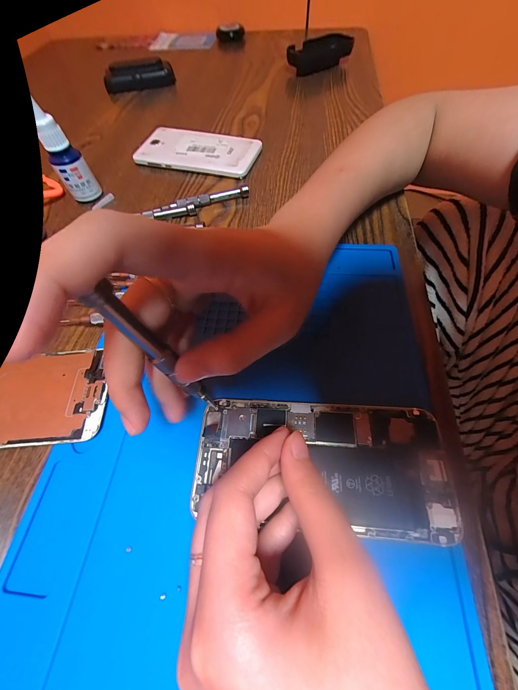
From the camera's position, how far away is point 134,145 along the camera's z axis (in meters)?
0.346

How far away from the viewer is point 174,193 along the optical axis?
290 millimetres

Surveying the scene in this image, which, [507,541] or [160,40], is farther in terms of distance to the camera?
[160,40]

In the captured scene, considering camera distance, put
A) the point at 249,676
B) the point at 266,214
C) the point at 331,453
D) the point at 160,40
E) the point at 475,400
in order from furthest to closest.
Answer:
the point at 160,40, the point at 475,400, the point at 266,214, the point at 331,453, the point at 249,676

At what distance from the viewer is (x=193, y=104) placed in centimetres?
43.2

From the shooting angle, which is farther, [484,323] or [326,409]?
[484,323]

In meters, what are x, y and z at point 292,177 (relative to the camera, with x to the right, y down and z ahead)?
(0.037, -0.185, 0.292)

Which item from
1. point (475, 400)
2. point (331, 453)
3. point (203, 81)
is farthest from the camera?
point (203, 81)

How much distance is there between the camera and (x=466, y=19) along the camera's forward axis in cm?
23.2

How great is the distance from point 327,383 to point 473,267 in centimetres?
21.5

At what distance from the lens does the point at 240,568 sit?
83mm

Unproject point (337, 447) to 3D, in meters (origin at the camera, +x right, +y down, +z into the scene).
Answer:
(0.045, 0.058, 0.150)

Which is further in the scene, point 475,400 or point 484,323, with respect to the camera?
point 475,400

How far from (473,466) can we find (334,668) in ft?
1.227

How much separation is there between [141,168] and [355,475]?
15.34 inches

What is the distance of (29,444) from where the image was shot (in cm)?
16.2

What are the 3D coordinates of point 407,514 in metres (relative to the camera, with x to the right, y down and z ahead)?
(0.075, 0.086, 0.134)

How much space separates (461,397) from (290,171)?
13.70 inches

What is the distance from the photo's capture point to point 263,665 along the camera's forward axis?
6.9 centimetres

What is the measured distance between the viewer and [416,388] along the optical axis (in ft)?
0.558

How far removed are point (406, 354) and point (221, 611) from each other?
0.172 metres

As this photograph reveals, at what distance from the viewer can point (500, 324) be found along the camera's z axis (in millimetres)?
282
